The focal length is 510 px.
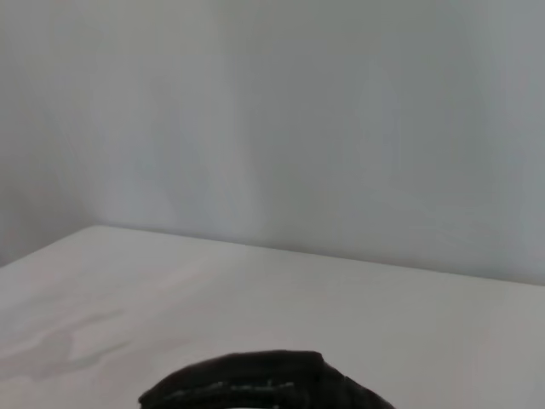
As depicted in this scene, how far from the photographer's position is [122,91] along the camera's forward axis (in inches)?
27.86

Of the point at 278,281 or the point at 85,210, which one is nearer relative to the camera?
the point at 278,281

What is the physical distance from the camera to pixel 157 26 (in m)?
0.612

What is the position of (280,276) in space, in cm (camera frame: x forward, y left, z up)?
(56.2, -0.2, -7.7)

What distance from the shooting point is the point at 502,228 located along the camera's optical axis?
46.0 cm

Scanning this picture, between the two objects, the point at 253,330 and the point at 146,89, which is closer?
the point at 253,330

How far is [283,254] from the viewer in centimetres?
61.5

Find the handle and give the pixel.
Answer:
(248, 384)

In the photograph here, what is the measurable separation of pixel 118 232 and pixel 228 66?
1.291 feet

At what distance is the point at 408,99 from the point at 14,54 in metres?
0.668

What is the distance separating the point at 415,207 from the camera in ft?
1.665

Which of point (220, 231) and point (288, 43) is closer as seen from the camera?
point (288, 43)

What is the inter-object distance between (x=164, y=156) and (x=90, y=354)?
299mm

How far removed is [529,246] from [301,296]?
21.1 cm

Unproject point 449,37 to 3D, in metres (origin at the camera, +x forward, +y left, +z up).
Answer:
(0.416, -0.137, 0.135)

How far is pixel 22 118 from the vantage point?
0.914 m

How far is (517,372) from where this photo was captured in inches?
13.97

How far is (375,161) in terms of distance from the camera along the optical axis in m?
0.512
